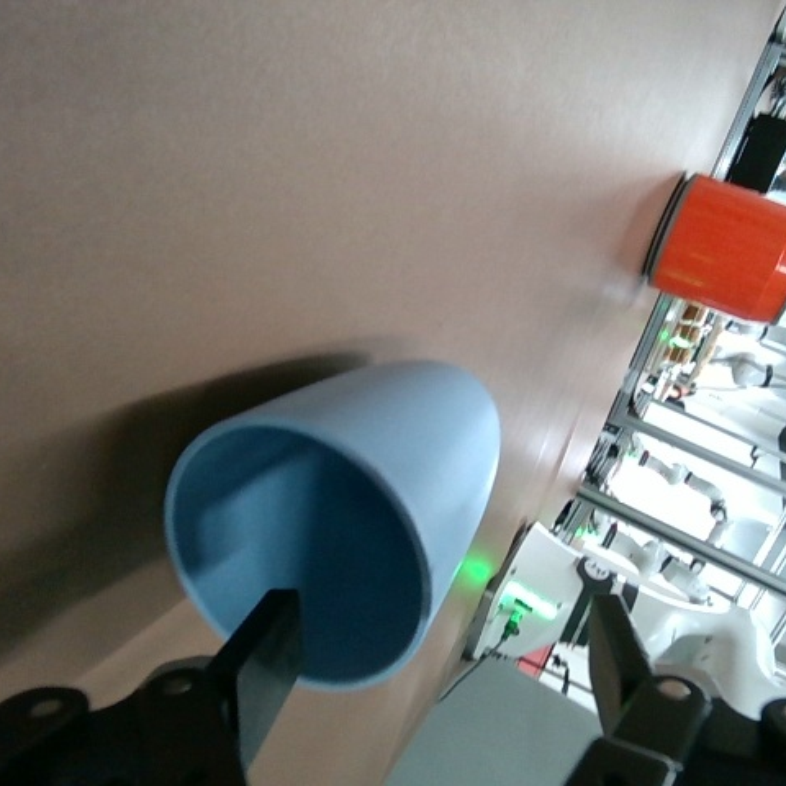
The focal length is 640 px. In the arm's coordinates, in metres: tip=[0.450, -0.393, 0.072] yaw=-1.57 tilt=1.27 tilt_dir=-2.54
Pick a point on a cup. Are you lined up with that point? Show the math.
Cup: at (341, 516)
Spot straight below the gripper: (224, 515)
Error right in the picture ~ 0.024 m
Error up in the picture ~ -0.032 m
Picture right, in the arm's axes = (cos(yaw), sin(yaw)) = (cos(-1.57), sin(-1.57)) = (0.001, -1.000)
Picture up, in the arm's axes = (-sin(yaw), cos(yaw)) = (1.000, 0.001)
Move = error right * picture right + error up * picture up = 0.024 * (0.001, -1.000) + (-0.032) * (1.000, 0.001) = (-0.032, -0.024) m
Goal = tip + move = (0.450, -0.393) + (-0.032, -0.024) = (0.418, -0.417) m
Length of the move = sqrt((-0.032)**2 + (-0.024)**2) = 0.040 m
Lined up (within 0.02 m)? 0.040 >= 0.02, so no
